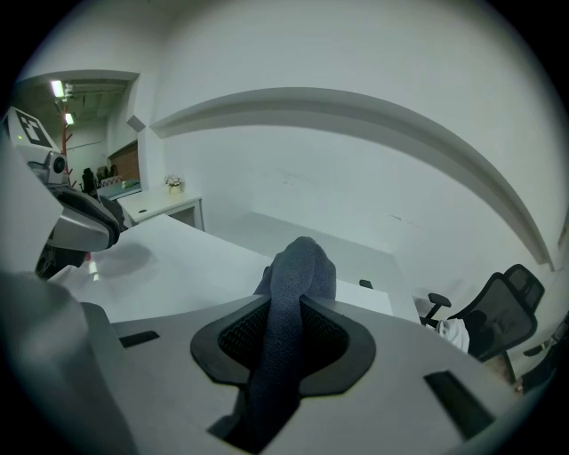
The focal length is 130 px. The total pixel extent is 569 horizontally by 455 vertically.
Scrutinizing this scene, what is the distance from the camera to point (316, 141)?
0.640 m

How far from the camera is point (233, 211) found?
102.2cm

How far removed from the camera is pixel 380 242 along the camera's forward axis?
0.716 m

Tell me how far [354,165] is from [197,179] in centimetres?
122.6

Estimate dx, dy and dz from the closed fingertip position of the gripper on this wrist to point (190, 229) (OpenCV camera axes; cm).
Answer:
(-16.7, -5.2, 11.0)

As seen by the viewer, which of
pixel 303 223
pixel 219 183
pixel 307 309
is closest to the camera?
pixel 307 309

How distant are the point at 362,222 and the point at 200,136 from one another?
135.5cm

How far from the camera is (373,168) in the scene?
0.590 m

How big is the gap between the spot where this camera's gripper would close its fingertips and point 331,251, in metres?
0.617

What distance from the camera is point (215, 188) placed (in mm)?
1003

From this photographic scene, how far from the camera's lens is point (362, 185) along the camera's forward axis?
0.645m

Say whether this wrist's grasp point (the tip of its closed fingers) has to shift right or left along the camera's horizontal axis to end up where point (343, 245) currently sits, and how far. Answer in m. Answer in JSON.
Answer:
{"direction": "right", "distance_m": 0.342}

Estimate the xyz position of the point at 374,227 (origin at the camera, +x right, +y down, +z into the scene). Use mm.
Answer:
(521, -8, 701)

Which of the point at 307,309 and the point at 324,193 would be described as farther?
the point at 324,193

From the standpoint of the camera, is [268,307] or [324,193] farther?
[324,193]

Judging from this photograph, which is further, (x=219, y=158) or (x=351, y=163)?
(x=219, y=158)

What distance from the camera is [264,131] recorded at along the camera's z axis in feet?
2.308

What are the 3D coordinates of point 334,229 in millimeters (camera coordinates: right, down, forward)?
(302, 3, 798)

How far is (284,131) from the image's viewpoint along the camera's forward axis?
0.670 metres

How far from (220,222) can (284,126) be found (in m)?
0.906

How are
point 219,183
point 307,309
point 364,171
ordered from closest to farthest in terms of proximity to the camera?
point 307,309, point 364,171, point 219,183

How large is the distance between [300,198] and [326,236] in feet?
0.935

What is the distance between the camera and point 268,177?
813mm

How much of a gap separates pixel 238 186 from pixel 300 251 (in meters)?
0.930

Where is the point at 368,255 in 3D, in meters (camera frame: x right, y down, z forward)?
(0.466, 0.148, 0.677)

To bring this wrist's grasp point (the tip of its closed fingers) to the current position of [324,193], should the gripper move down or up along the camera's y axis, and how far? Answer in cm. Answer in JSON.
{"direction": "up", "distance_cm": 25.9}

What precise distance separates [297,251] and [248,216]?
32.30 inches
